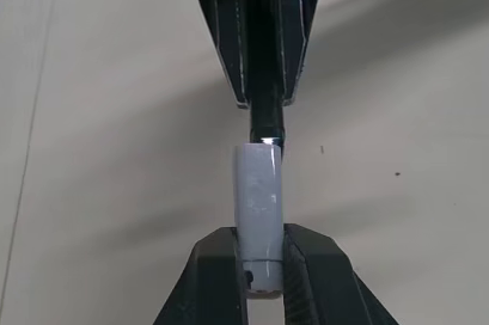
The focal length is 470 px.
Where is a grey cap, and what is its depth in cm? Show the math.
Position in the image: (260, 215)
Opposite edges: (256, 142), (261, 297)
Size in pixels = sqrt((261 - 256)**2 + (297 - 142)**2) = 155 px
Real size ~ 3.2 cm
Depth = focal length * real size / size in pixels = 470 * 3.2 / 155 = 9.7 cm
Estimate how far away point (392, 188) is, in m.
0.20
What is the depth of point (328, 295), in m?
0.07
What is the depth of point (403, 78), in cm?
23.3
